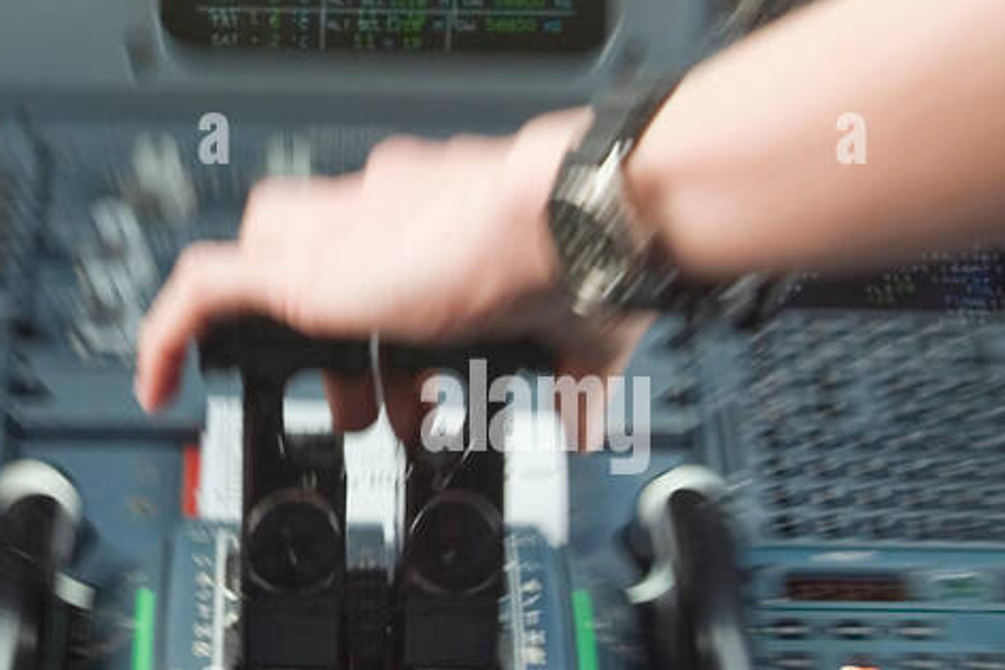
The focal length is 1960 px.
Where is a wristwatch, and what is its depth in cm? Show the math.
Location: (621, 241)
Edges: (566, 152), (746, 330)
Size in pixels = √((746 − 566)² + (330 − 152)²) = 253 px
True size ≈ 6.4 cm
Depth = focal length × true size ÷ size in pixels = 1960 × 6.4 ÷ 253 = 49.6 cm
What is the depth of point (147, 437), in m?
0.692
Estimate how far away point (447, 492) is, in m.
0.545
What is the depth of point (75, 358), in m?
0.710
